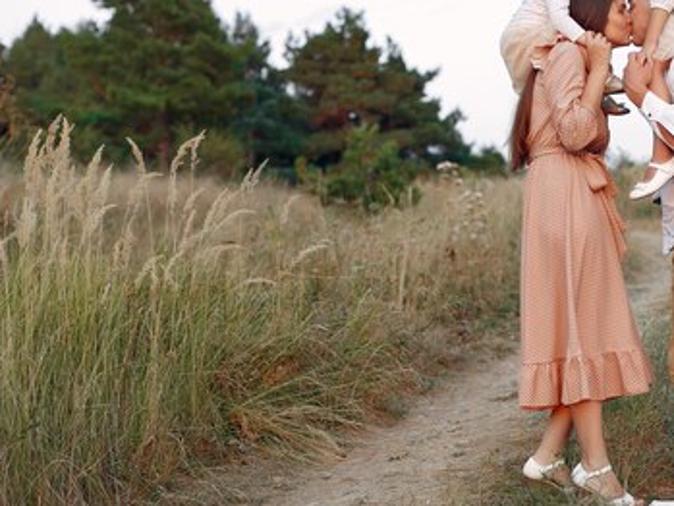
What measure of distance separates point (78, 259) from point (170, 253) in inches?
51.0

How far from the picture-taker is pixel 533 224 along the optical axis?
4.63 meters

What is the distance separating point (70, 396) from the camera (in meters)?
4.91

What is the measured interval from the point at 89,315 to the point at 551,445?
2239 mm

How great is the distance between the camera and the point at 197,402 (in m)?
5.52

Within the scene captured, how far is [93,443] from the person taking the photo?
4.85m

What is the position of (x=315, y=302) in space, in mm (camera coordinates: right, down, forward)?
(-136, 318, 7136)

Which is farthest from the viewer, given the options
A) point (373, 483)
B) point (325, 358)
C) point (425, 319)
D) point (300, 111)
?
point (300, 111)

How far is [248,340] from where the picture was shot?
19.7 ft

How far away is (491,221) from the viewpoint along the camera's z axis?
11691 mm

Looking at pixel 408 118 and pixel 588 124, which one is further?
pixel 408 118

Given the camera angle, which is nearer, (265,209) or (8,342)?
(8,342)

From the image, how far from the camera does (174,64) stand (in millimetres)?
31577

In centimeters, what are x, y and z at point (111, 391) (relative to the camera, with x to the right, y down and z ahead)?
(-104, 63, 514)

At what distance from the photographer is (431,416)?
6.63 m

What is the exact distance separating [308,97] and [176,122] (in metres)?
6.93

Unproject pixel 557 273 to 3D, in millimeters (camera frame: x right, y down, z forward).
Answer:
(923, 85, 4548)

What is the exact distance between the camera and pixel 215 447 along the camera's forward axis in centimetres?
549

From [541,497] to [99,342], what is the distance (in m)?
2.20

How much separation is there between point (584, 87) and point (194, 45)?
27.7 metres

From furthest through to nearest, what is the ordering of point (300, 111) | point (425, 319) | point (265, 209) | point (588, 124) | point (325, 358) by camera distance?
point (300, 111)
point (265, 209)
point (425, 319)
point (325, 358)
point (588, 124)

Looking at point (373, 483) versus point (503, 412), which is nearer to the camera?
point (373, 483)

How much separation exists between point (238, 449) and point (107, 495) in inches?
37.7
